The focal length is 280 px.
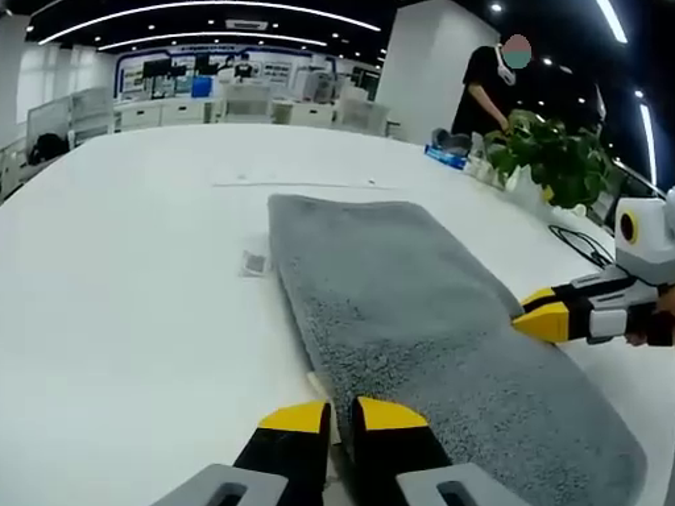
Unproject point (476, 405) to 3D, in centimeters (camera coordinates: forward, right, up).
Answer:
(11.4, 7.0, -7.7)

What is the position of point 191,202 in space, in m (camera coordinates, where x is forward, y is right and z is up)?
(0.284, -0.165, 0.060)

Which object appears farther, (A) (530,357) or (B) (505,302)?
(B) (505,302)

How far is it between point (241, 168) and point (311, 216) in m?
0.25

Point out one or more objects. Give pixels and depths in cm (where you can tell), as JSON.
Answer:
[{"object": "person", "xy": [488, 79], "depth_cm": 121.1}, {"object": "small tag", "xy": [255, 264], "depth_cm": 21.0}, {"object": "grey towel", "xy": [429, 323], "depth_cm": 15.8}, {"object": "potted plant", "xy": [554, 165], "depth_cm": 52.0}, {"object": "white table", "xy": [99, 297]}]

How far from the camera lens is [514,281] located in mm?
269

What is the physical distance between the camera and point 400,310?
163 millimetres

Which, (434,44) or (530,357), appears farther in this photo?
(434,44)

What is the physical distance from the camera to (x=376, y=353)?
134 mm

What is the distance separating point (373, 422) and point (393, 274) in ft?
0.40

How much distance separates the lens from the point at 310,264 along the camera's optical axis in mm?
184

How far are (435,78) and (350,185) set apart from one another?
3047 millimetres

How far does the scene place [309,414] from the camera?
0.09 metres

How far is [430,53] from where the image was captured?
2.56 metres

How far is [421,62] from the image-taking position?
2713mm

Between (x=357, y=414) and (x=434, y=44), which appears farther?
(x=434, y=44)

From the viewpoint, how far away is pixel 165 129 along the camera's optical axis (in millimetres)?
663

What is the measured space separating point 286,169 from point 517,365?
0.41 meters
